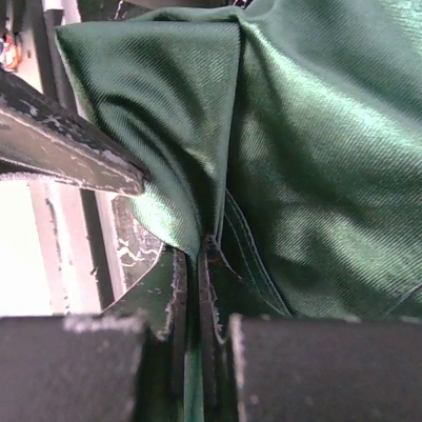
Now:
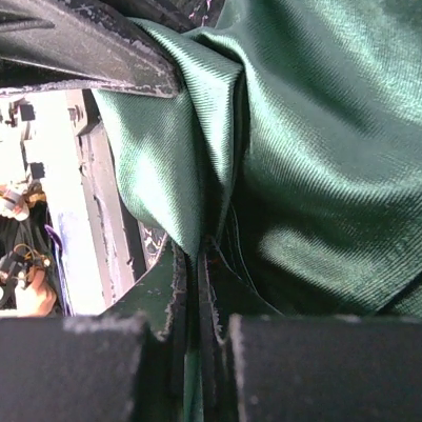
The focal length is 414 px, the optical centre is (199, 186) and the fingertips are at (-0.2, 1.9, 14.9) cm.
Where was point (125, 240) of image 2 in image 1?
[88, 249]
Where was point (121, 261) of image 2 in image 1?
[80, 270]
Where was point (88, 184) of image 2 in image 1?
[39, 186]
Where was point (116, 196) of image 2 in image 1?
[78, 201]
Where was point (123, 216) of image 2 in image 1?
[87, 223]
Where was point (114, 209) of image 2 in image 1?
[74, 216]
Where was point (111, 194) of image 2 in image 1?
[70, 199]
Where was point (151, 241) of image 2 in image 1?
[126, 251]
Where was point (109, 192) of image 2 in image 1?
[69, 197]
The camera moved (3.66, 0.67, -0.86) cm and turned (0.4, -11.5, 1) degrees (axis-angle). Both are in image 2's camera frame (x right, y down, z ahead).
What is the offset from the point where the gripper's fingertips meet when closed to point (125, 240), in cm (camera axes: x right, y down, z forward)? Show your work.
Same point in image 1: (88, 249)
Lens distortion: small
Corrected for the turn = (88, 249) rotated by (-0.4, 11.5, -1) degrees = (175, 251)
Shift in x = 175 - 125 = 50 px
Pixels from centre = 175 - 199 = -24 px
Depth = (focal length × move right - pixels from centre × move ahead) / shift = (414 × 3.66 - (-24) × (-0.86)) / 50 = (1515.24 - 20.64) / 50 = 1494.6 / 50 = 29.9 cm
Right of the camera = (x - centre x) × depth / focal length = (125 - 199) × 29.9 / 414 = -5.3 cm
Down from the camera = (y - centre y) × depth / focal length = (240 - 186) × 29.9 / 414 = 3.9 cm
From the fingertips = (right, down, depth) - fingertips = (-5.3, 3.9, 29.9) - (-0.2, 1.9, 14.9) = (-5.1, 2.0, 15.0) cm
If I closed now, would that point be between the fingertips? no
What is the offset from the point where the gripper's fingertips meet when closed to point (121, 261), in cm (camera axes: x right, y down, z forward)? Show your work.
Same point in image 1: (80, 270)
Lens distortion: small
Corrected for the turn = (80, 270) rotated by (-0.4, 11.5, -1) degrees = (167, 271)
Shift in x = 167 - 121 = 46 px
Pixels from centre = 167 - 199 = -32 px
Depth = (focal length × move right - pixels from centre × move ahead) / shift = (414 × 3.66 - (-32) × (-0.86)) / 46 = (1515.24 - 27.52) / 46 = 1487.72 / 46 = 32.3 cm
Right of the camera = (x - centre x) × depth / focal length = (121 - 199) × 32.3 / 414 = -6.1 cm
Down from the camera = (y - centre y) × depth / focal length = (261 - 186) × 32.3 / 414 = 5.9 cm
From the fingertips = (right, down, depth) - fingertips = (-6.1, 5.9, 32.3) - (-0.2, 1.9, 14.9) = (-5.9, 4.0, 17.4) cm
If I closed now, would that point be between the fingertips? no
